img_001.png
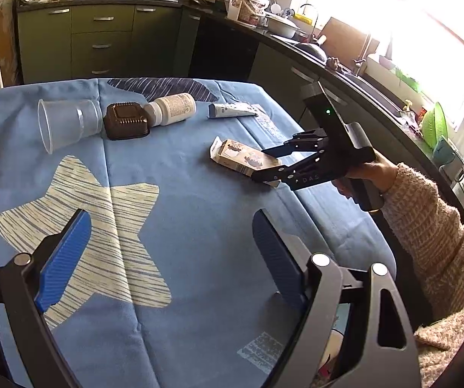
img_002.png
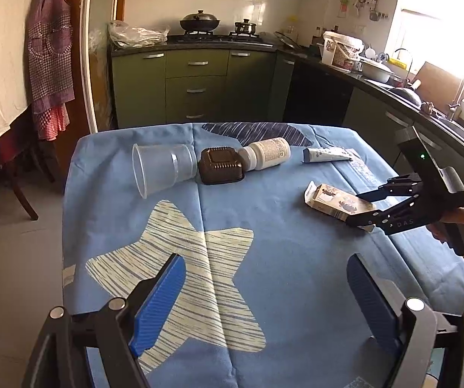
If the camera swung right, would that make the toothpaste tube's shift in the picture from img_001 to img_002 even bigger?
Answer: No.
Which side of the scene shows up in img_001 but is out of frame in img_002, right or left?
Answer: Right.
